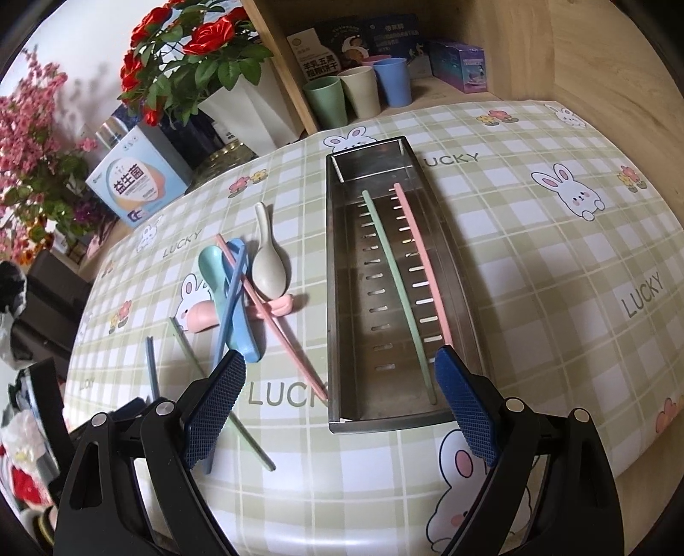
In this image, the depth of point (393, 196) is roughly 272 millimeters.
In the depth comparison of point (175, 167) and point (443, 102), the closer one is point (443, 102).
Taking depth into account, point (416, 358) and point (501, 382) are 66 millimeters apart.
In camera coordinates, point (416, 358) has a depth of 179 millimeters.
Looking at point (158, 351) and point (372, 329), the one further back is point (158, 351).
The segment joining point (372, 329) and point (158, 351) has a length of 263 millimeters.
